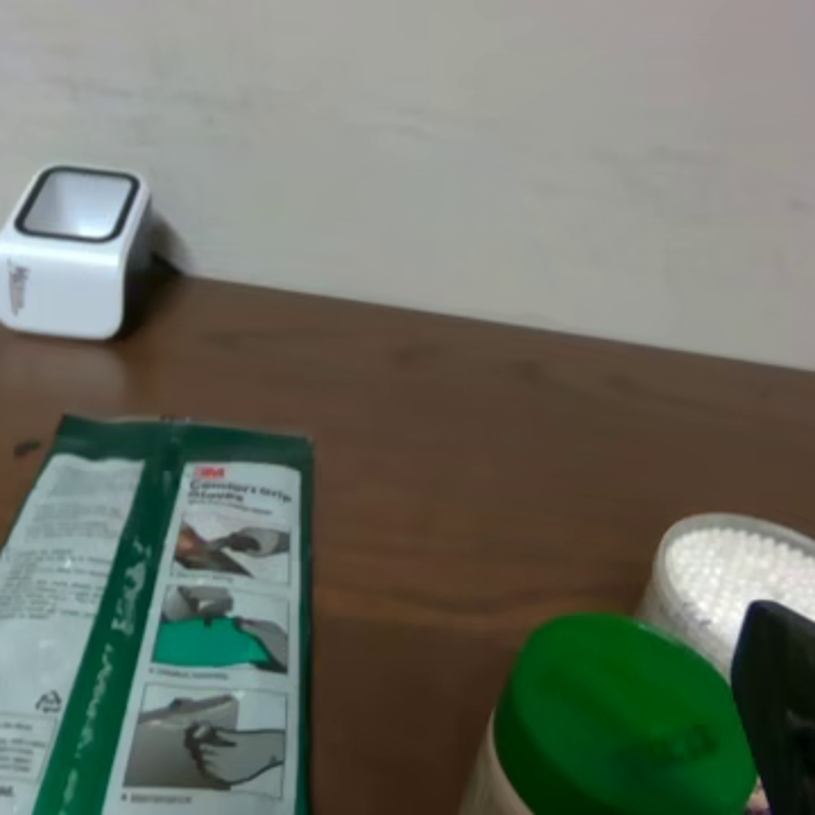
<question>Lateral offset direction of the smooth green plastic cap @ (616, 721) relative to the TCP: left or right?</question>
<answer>Right.</answer>
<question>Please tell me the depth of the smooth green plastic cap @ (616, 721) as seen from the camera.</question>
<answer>Approximately 7.6 in.</answer>
